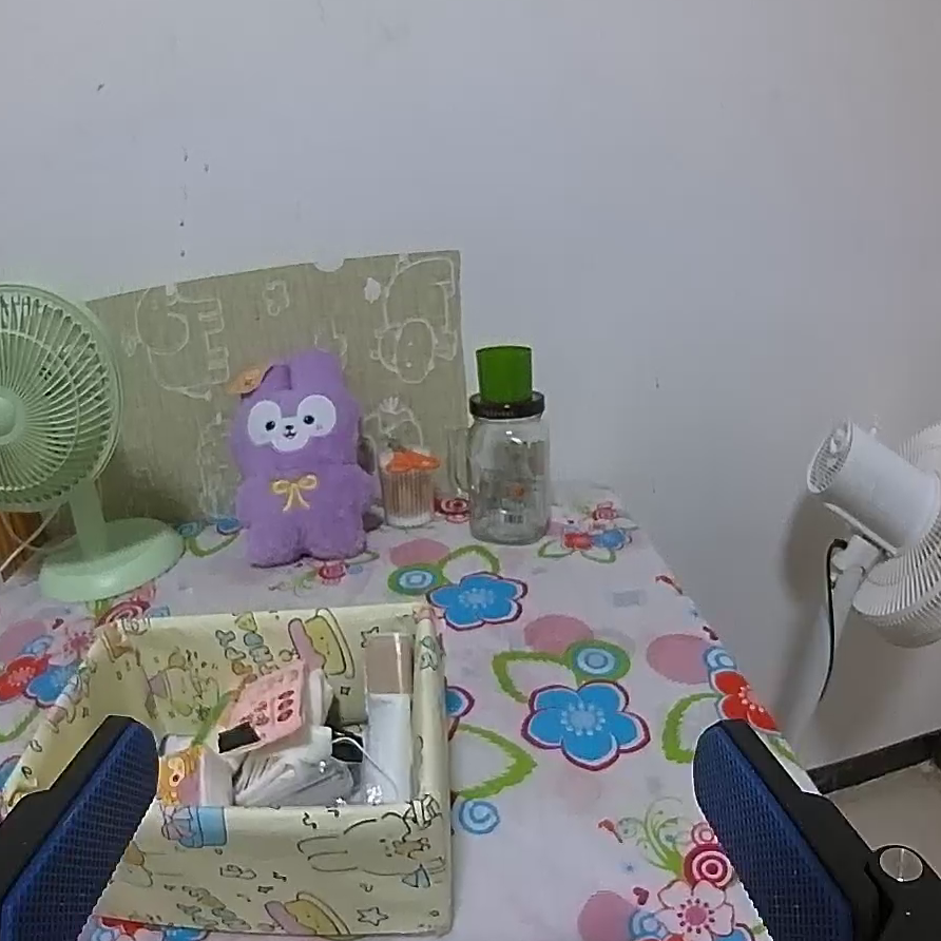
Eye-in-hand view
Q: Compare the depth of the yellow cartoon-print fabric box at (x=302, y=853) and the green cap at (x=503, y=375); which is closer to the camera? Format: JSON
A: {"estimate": "yellow cartoon-print fabric box"}
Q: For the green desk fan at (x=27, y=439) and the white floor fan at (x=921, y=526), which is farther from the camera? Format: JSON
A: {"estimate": "white floor fan"}
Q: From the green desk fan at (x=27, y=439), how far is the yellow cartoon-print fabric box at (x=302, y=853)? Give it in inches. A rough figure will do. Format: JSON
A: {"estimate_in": 17}
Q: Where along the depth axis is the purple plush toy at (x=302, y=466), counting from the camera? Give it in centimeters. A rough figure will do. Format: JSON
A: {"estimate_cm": 61}
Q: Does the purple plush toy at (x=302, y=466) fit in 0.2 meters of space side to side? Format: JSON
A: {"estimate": true}
